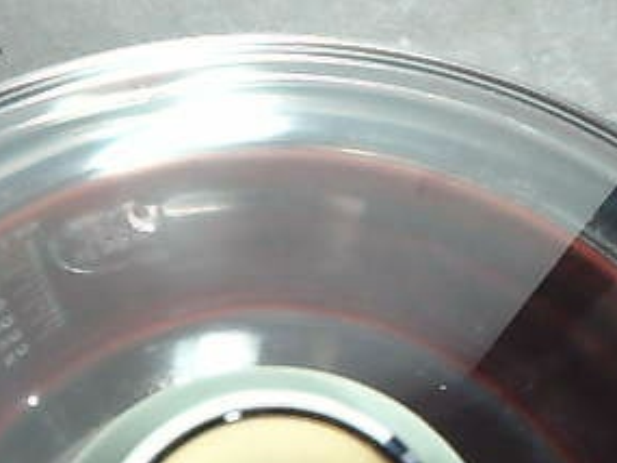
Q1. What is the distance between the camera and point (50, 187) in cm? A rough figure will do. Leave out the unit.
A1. 21

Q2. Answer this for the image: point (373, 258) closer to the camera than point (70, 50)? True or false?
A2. True

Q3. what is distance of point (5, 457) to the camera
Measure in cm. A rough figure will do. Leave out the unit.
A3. 22

